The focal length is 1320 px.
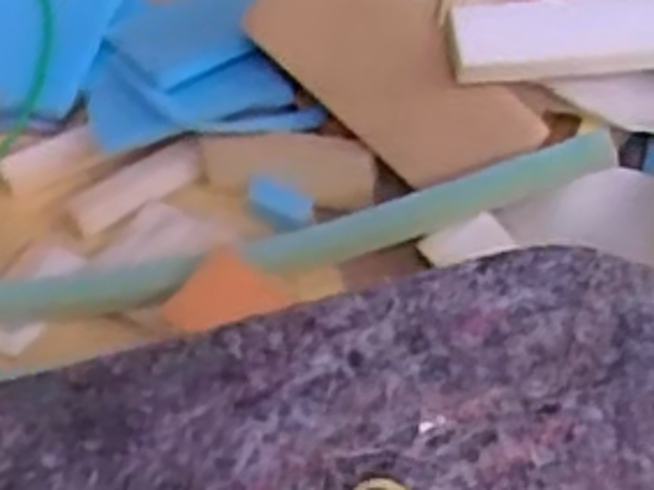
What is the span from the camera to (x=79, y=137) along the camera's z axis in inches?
62.00

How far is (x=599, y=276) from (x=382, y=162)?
2.841 feet

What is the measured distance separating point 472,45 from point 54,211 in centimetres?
52.0

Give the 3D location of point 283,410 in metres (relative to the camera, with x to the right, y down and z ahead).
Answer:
(-0.019, 0.070, 0.565)

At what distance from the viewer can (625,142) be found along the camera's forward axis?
4.537 feet

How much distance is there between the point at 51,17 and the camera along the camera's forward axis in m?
1.677

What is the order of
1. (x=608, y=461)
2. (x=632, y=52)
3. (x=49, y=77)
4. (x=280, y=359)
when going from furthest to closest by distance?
1. (x=49, y=77)
2. (x=632, y=52)
3. (x=280, y=359)
4. (x=608, y=461)

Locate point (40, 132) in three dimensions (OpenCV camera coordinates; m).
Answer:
(-0.334, -0.130, 1.619)

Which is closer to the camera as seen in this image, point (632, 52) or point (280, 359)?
point (280, 359)

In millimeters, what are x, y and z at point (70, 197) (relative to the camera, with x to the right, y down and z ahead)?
(-287, -52, 1540)

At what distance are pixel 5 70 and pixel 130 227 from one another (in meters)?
0.308

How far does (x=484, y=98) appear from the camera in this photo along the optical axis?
1.372 m

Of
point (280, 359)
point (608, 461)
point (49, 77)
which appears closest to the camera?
point (608, 461)

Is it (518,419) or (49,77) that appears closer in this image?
(518,419)

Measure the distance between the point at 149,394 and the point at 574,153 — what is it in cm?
85.9

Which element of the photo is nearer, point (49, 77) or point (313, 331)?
point (313, 331)

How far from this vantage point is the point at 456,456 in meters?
0.538

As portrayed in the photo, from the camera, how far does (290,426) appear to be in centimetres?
55.7

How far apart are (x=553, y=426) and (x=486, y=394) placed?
3.3 centimetres

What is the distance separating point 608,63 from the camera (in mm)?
1327

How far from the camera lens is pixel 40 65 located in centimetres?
165.4

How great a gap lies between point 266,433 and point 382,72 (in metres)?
0.890

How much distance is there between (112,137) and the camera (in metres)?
1.556
